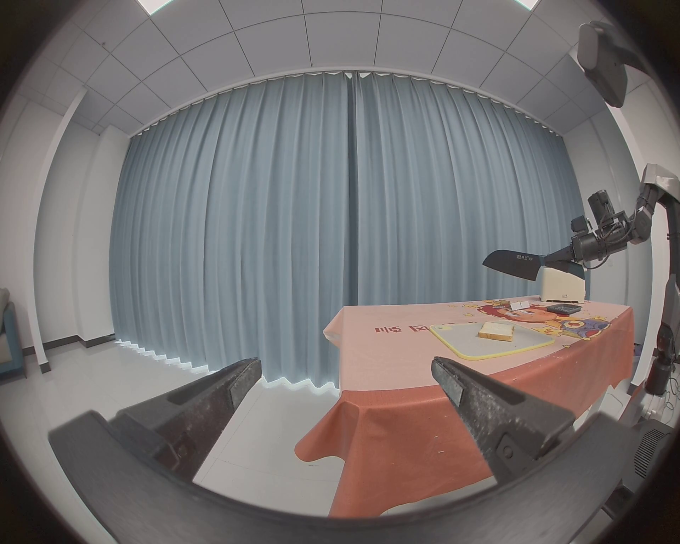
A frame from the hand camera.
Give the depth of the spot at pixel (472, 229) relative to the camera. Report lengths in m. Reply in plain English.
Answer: The spot at pixel (472, 229) has a depth from the camera of 1.20 metres.
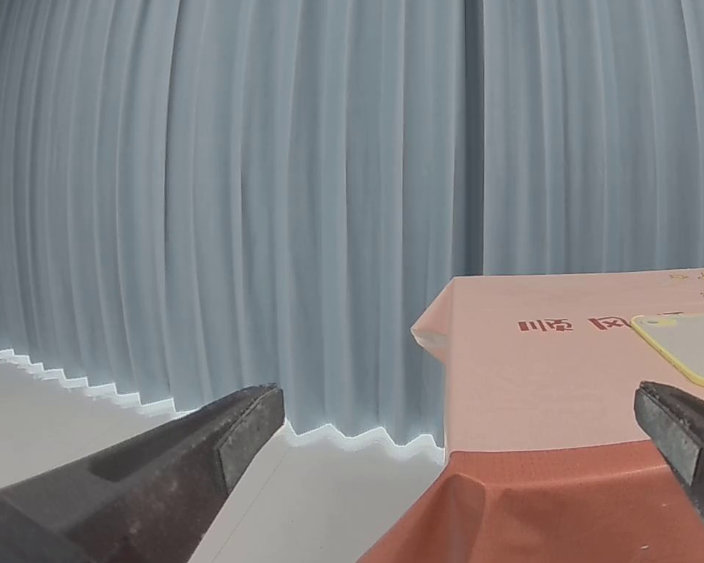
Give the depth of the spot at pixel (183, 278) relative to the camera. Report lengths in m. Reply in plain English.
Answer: The spot at pixel (183, 278) has a depth from the camera of 1.53 metres.
